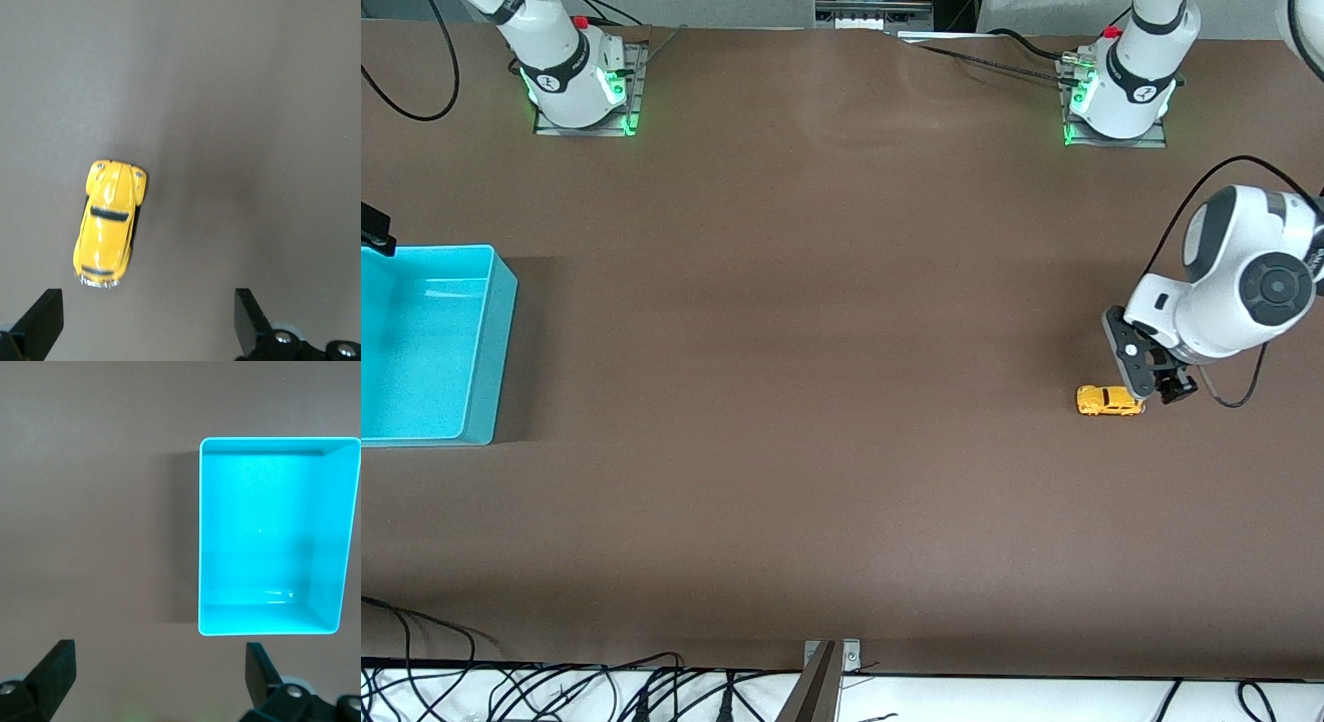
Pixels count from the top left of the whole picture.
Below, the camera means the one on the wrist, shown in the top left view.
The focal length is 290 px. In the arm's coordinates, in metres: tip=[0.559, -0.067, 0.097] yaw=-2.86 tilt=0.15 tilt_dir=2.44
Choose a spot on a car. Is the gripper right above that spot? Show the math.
Car: pixel (108, 223)
Where the gripper would land: (146, 227)
Gap right in the picture: about -0.030 m
Gap up in the picture: about 0.017 m
Picture right, in the arm's axes = (cos(yaw), sin(yaw)) = (cos(-2.86), sin(-2.86)) = (-0.961, -0.278)
Picture up, in the arm's axes = (-sin(yaw), cos(yaw)) = (0.278, -0.961)
Move = gap right * picture right + gap up * picture up = -0.030 * (-0.961, -0.278) + 0.017 * (0.278, -0.961) = (0.034, -0.008) m
Target = tip + move = (0.559, -0.067) + (0.034, -0.008) = (0.593, -0.075) m
Distance to move = sqrt(0.034^2 + (-0.008)^2) = 0.035 m
Lined up (within 0.02 m)? 0.035 >= 0.02, so no
